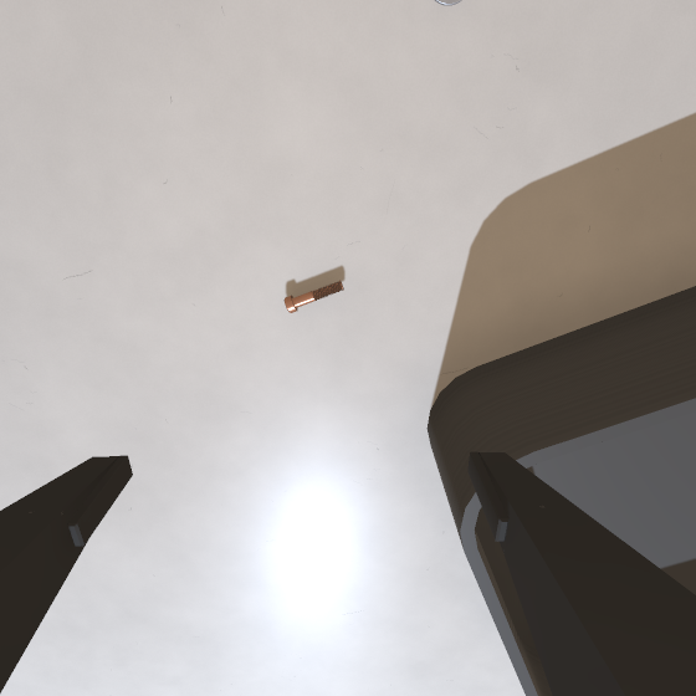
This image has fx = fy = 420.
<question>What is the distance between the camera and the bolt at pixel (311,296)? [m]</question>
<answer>Roughly 0.232 m from the viewpoint.</answer>
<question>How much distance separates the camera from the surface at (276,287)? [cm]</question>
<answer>Its depth is about 23.8 cm.</answer>
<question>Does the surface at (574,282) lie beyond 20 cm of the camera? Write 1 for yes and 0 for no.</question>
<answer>1</answer>
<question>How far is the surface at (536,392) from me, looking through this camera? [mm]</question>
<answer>It's roughly 213 mm from the lens.</answer>
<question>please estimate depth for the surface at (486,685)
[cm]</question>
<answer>Estimated at 37.7 cm.</answer>
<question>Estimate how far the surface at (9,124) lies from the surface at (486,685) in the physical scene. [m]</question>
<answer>Roughly 0.527 m.</answer>
